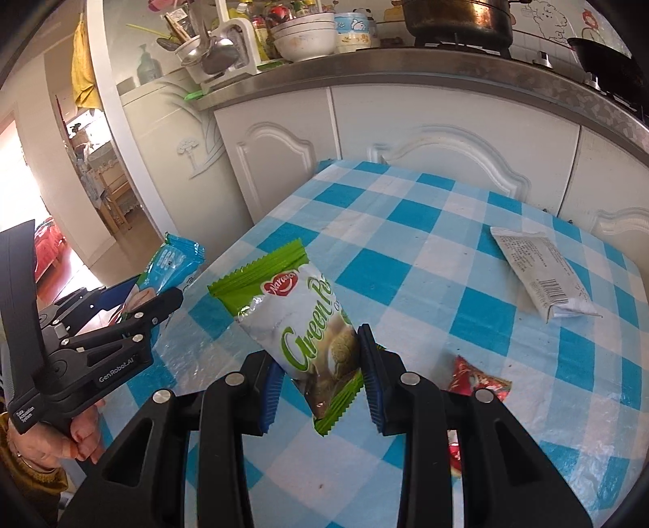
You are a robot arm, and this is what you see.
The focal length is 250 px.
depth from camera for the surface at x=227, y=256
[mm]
approx. 288 millimeters
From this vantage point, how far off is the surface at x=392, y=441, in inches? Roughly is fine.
approx. 5 inches
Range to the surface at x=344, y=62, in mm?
approx. 284 millimeters
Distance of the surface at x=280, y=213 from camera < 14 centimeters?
no
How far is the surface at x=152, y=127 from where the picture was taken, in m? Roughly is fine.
approx. 0.50 meters
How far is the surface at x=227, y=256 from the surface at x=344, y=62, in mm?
approx. 333 millimeters
